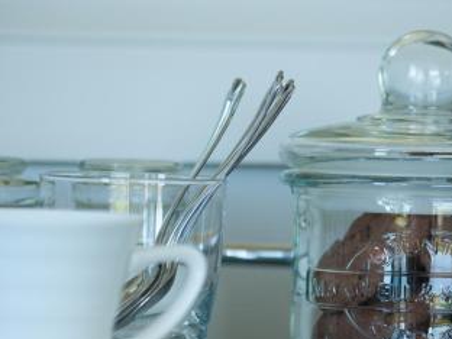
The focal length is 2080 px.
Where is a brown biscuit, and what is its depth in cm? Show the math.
Position in the image: (368, 257)
Endpoints: (313, 299), (428, 216)
Apparent span = √((428 - 313)² + (299 - 216)²) = 142 px
True span ≈ 6.1 cm
Distance = focal length × true span / apparent span = 2080 × 6.1 / 142 = 89.4 cm
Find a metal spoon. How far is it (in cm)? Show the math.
Position in the image: (200, 202)
Endpoints: (119, 326), (290, 80)
Apparent span = √((290 - 119)² + (326 - 80)²) = 300 px
True span ≈ 13.0 cm
Distance = focal length × true span / apparent span = 2080 × 13.0 / 300 = 90.1 cm
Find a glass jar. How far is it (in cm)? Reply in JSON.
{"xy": [423, 242], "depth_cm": 89.8}
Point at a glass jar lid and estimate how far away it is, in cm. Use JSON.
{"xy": [423, 126], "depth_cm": 92.7}
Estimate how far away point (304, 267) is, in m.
0.94
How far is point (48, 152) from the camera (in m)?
1.19
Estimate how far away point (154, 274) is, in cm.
90.6
